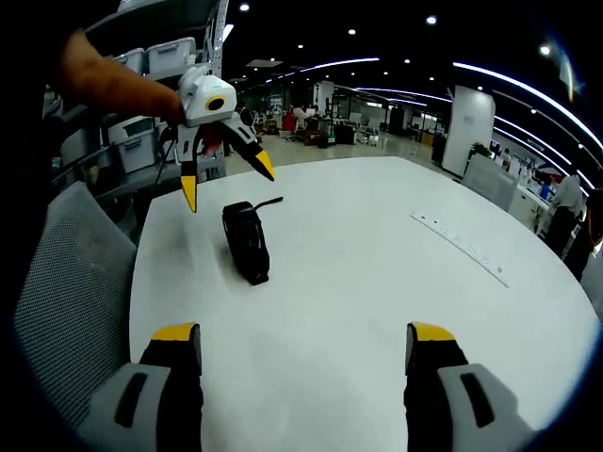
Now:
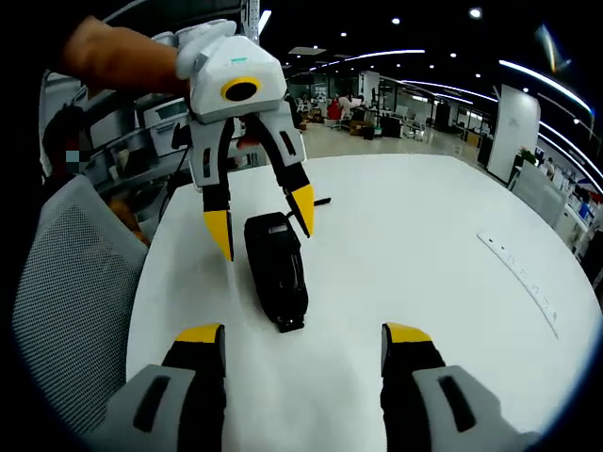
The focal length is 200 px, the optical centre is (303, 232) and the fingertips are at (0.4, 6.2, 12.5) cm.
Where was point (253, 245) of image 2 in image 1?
[233, 222]
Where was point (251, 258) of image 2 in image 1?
[228, 234]
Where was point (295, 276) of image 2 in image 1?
[259, 240]
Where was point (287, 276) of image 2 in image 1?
[254, 238]
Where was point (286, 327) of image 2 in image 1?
[256, 280]
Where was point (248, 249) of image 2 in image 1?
[226, 227]
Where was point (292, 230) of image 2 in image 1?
[256, 213]
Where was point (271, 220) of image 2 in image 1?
[241, 206]
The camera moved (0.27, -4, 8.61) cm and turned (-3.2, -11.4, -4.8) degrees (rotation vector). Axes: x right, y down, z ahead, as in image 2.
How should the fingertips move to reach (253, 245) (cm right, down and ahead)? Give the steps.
In image 1: (233, 222)
Lens distortion: small
Without the rotation = (233, 222) rotated by (3.2, 11.4, 4.8) degrees = (276, 208)
Parallax in y = 208 - 245 = -37 px
Pixels from centre = 208 - 232 = -24 px
Depth = (focal length · move down - pixels from centre · move ahead) / parallax = (200 · (-4) - (-24) · 8.61) / (-37) = (-800 - (-206.64)) / (-37) = -593.36 / (-37) = 16.0 cm
Right of the camera = (x - centre x) · depth / focal length = (253 - 303) · 16.0 / 200 = -4.0 cm
Down from the camera = (y - centre y) · depth / focal length = (245 - 232) · 16.0 / 200 = 1.0 cm
From the fingertips = (right, down, depth) - fingertips = (-4.0, 1.0, 16.0) - (0.4, 6.2, 12.5) = (-4.4, -5.2, 3.5) cm
Between the fingers? no
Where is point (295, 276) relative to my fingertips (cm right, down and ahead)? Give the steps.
In image 1: (259, 240)
Lens distortion: small
Without the rotation = (259, 240) rotated by (3.2, 11.4, 4.8) degrees = (299, 227)
Parallax in y = 227 - 276 = -49 px
Pixels from centre = 227 - 232 = -5 px
Depth = (focal length · move down - pixels from centre · move ahead) / parallax = (200 · (-4) - (-5) · 8.61) / (-49) = (-800 - (-43.05)) / (-49) = -756.95 / (-49) = 15.4 cm
Right of the camera = (x - centre x) · depth / focal length = (295 - 303) · 15.4 / 200 = -0.6 cm
Down from the camera = (y - centre y) · depth / focal length = (276 - 232) · 15.4 / 200 = 3.4 cm
From the fingertips = (right, down, depth) - fingertips = (-0.6, 3.4, 15.4) - (0.4, 6.2, 12.5) = (-1.0, -2.8, 2.9) cm
Between the fingers? no
